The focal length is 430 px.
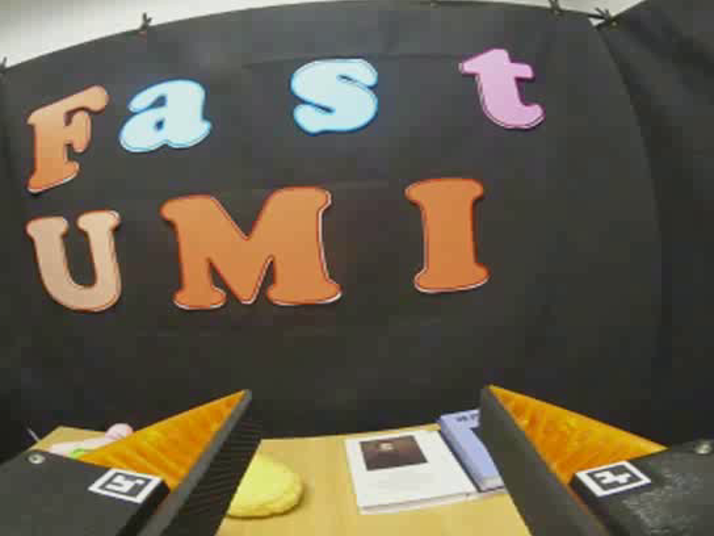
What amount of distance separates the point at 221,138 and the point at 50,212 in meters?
0.459

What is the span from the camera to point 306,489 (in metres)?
0.632

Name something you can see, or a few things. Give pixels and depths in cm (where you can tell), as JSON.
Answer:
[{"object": "bluish booklet", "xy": [471, 447]}, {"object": "white booklet", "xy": [408, 470], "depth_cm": 67.5}]

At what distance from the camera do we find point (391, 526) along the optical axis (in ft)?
1.723

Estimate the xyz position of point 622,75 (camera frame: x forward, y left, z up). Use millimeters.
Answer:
(893, -721, 591)

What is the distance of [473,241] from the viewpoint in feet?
2.817

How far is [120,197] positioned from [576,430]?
0.940 m

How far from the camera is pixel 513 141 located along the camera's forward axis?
2.822 feet

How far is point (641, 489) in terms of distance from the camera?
0.207 feet

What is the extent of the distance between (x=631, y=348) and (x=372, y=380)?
65.2cm

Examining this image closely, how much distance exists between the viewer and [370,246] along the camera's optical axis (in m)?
0.844

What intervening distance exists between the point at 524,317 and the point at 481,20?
81.1cm

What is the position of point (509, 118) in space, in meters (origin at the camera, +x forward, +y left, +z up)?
(0.866, -0.342, 0.380)

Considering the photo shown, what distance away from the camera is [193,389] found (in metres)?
0.839

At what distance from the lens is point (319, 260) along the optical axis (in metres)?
0.840
